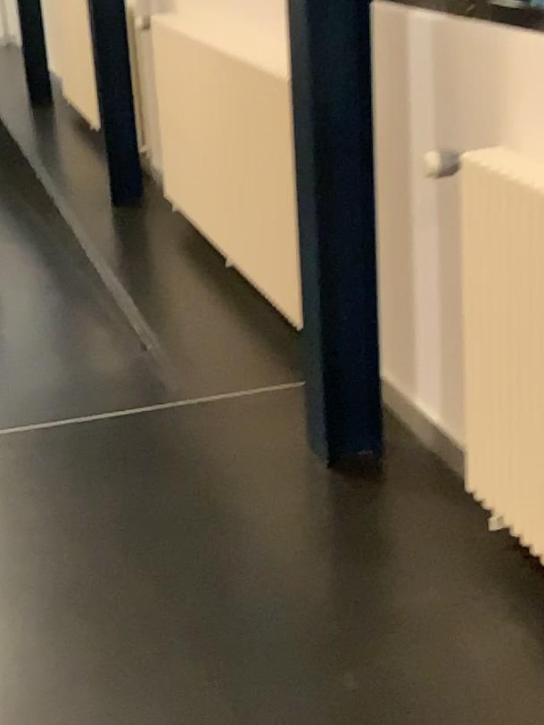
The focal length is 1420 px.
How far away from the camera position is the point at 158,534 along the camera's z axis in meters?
3.21

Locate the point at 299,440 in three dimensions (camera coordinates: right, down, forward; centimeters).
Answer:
(7, 20, 367)

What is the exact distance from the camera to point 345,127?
10.9ft

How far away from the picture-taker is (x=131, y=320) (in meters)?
4.59

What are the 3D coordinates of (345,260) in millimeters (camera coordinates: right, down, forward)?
(175, -244, 3446)

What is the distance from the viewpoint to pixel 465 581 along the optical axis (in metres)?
2.90

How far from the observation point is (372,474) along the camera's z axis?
11.3 ft

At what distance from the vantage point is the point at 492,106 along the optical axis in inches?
119

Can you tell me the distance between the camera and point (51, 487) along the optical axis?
348 cm

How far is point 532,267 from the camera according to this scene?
272 cm

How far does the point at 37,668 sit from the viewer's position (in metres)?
2.69
